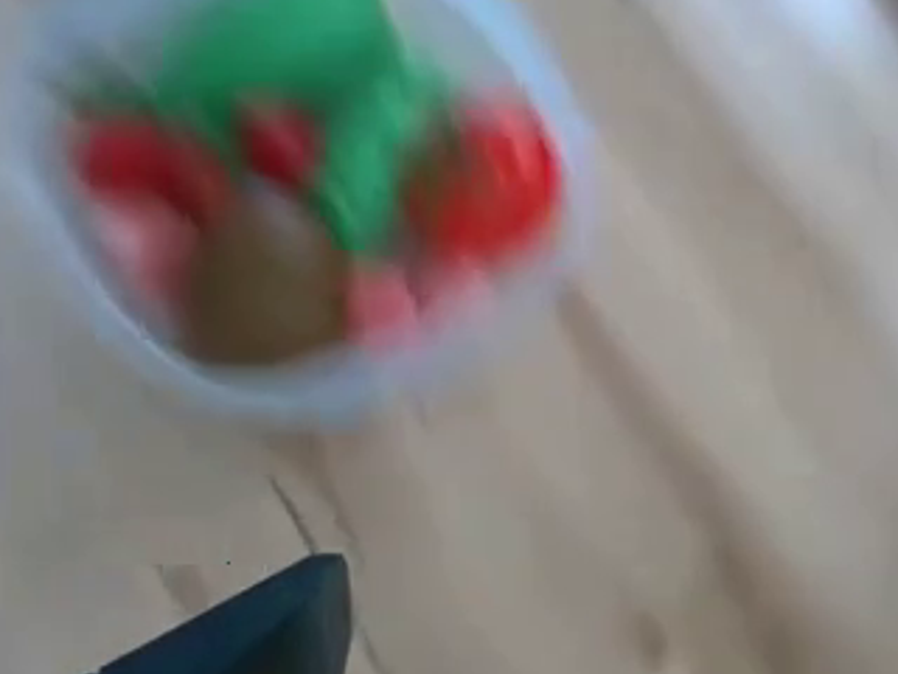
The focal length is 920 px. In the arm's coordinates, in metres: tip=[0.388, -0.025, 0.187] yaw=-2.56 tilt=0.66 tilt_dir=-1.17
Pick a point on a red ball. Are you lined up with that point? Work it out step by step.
Red ball: at (492, 183)
Where the gripper would land if it went straight down: (530, 671)
Offset right in the image ≈ -0.020 m
Offset up in the image ≈ 0.148 m
Image right, in the arm's axes = (cos(yaw), sin(yaw)) = (cos(-2.56), sin(-2.56)) = (-0.836, -0.549)
Image up, in the arm's axes = (-sin(yaw), cos(yaw)) = (0.549, -0.836)
Move = offset right × image right + offset up × image up = -0.020 × (-0.836, -0.549) + 0.148 × (0.549, -0.836) = (0.098, -0.113) m
Target = tip + move = (0.388, -0.025) + (0.098, -0.113) = (0.486, -0.138) m
Length of the move = √(0.098² + (-0.113)²) = 0.150 m
Lined up (within 0.02 m)? 0.150 ≥ 0.02, so no
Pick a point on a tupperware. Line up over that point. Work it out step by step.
Tupperware: at (324, 411)
Where the gripper would land if it went straight down: (530, 671)
Offset right in the image ≈ -0.072 m
Offset up in the image ≈ 0.085 m
Image right, in the arm's axes = (cos(yaw), sin(yaw)) = (cos(-2.56), sin(-2.56)) = (-0.836, -0.549)
Image up, in the arm's axes = (-sin(yaw), cos(yaw)) = (0.549, -0.836)
Move = offset right × image right + offset up × image up = -0.072 × (-0.836, -0.549) + 0.085 × (0.549, -0.836) = (0.107, -0.032) m
Target = tip + move = (0.388, -0.025) + (0.107, -0.032) = (0.495, -0.057) m
Length of the move = √(0.107² + (-0.032)²) = 0.112 m
Lined up before moving (within 0.02 m)? 0.112 ≥ 0.02, so no
